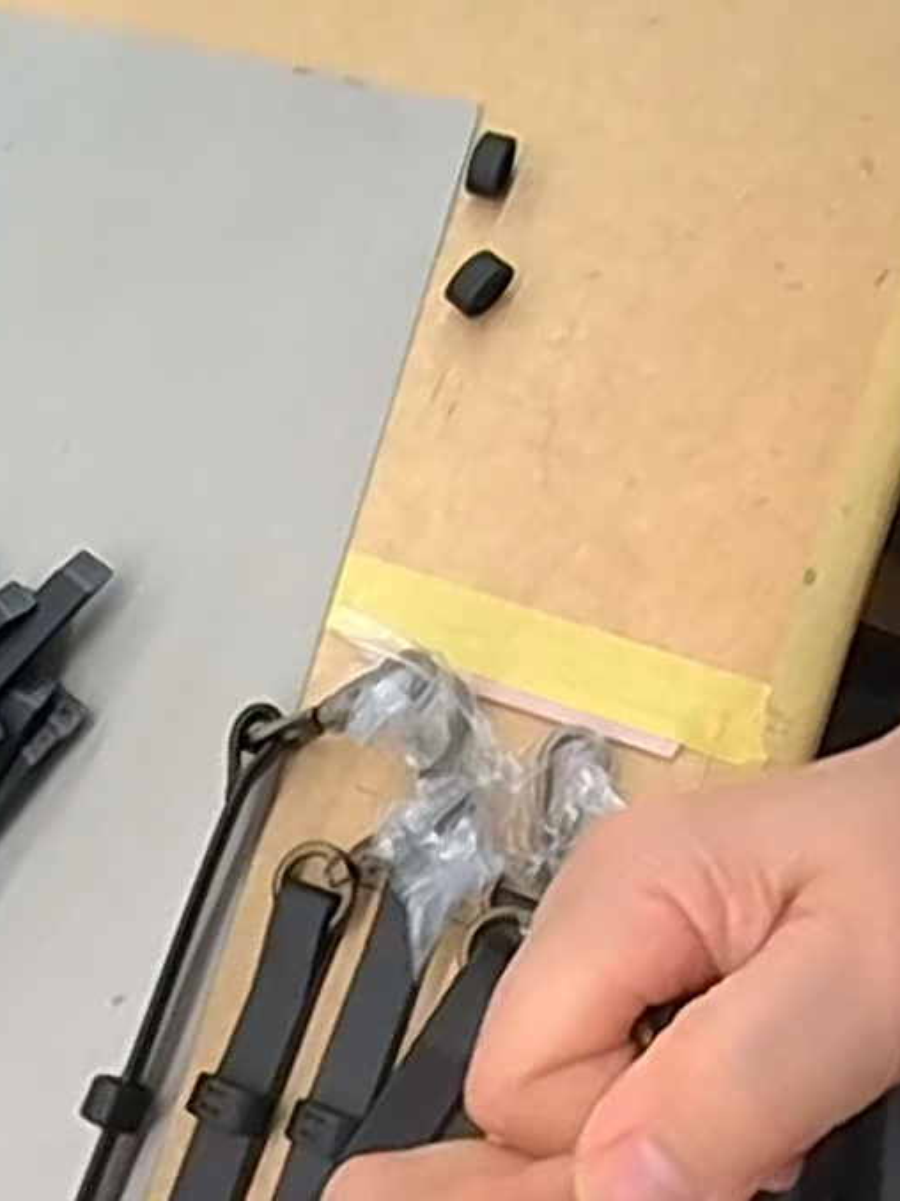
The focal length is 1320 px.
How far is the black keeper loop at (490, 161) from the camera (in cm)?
40.8
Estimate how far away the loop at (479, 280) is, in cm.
39.3
